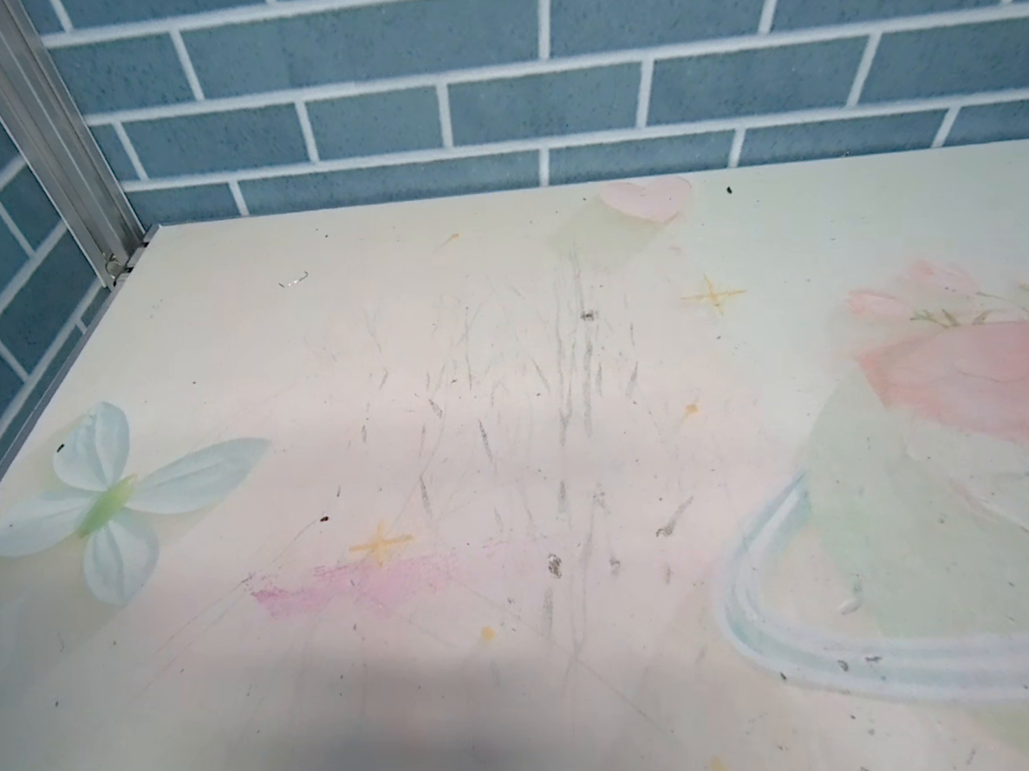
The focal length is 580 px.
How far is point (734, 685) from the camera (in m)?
0.171
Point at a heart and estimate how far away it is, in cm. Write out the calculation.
Location: (651, 201)
Edges: (609, 205), (687, 197)
Apparent size = √((687 - 609)² + (205 - 197)²) = 78 px
Actual size ≈ 4.6 cm
Distance from the camera = focal length × actual size / apparent size = 580 × 4.6 / 78 = 34.2 cm
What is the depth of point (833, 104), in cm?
35.2
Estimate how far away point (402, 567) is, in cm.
21.0
